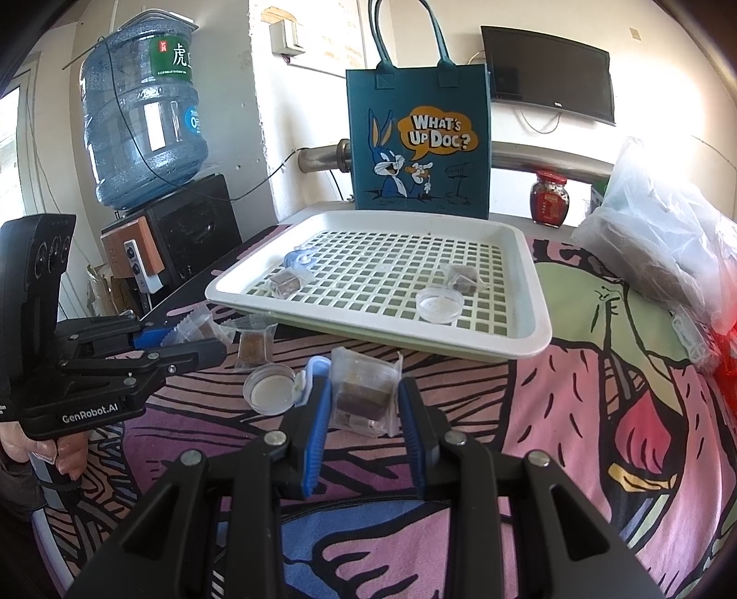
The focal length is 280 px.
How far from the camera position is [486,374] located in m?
0.190

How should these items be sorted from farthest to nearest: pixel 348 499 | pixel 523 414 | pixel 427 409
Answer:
1. pixel 523 414
2. pixel 348 499
3. pixel 427 409

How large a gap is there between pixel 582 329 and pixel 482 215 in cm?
30.1

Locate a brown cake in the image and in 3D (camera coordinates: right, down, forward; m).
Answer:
[364,399], at (0.000, 0.037, 0.116)

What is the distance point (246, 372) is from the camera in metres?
0.215

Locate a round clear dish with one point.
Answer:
(270,390)

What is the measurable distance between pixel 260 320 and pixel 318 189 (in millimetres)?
583

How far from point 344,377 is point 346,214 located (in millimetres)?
349

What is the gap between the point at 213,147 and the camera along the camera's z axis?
0.506 meters

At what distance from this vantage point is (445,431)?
8.3cm

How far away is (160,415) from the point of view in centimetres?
17.5

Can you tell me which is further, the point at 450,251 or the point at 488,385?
the point at 450,251

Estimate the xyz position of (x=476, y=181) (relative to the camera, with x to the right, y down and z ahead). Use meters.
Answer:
(0.191, -0.222, 0.423)

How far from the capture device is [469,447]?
71 mm

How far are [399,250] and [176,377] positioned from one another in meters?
0.288

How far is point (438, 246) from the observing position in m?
0.350

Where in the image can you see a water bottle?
(143, 111)

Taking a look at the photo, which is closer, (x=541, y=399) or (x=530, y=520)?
(x=530, y=520)

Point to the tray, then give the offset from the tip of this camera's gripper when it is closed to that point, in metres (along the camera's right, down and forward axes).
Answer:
(530,341), offset (0.107, -0.016, 0.033)

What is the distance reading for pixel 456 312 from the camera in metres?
0.229

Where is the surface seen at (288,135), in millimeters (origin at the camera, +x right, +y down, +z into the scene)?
(-175, -400, 537)
